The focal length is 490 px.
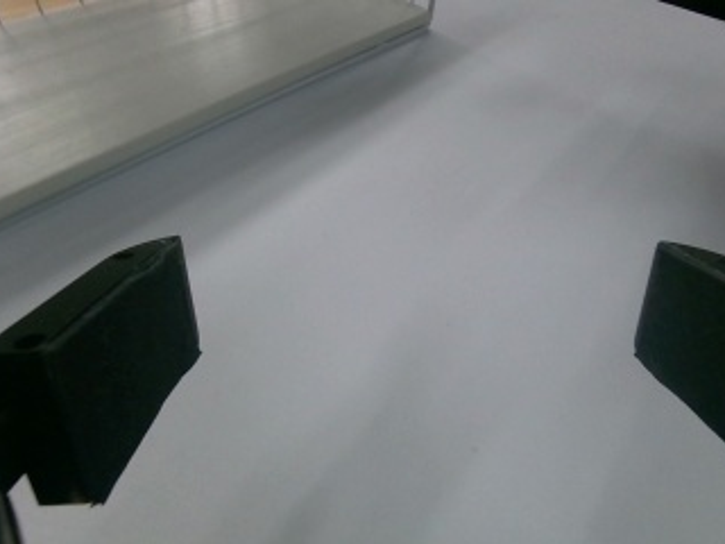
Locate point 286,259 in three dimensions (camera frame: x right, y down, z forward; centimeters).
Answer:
(-3.3, -0.5, 21.8)

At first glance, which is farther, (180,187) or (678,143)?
(678,143)

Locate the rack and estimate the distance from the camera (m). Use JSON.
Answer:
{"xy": [130, 91], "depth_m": 0.270}

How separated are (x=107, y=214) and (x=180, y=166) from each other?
0.044m

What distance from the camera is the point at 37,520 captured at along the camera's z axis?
0.457ft

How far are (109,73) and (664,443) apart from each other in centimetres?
32.3

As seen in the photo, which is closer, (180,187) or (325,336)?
(325,336)

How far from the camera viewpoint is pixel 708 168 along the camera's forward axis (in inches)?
11.22

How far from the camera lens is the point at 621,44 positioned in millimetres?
389

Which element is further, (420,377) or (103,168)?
(103,168)

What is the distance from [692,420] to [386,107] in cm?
23.0

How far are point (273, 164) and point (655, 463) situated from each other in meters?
0.216

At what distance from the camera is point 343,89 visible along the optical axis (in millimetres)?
315

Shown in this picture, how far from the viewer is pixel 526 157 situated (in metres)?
0.280

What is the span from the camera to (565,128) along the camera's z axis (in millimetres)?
303

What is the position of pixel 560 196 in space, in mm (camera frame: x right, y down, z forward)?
(107, -41, 259)

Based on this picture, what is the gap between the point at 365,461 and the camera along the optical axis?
0.161 m

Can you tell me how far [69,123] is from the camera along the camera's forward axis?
0.247m
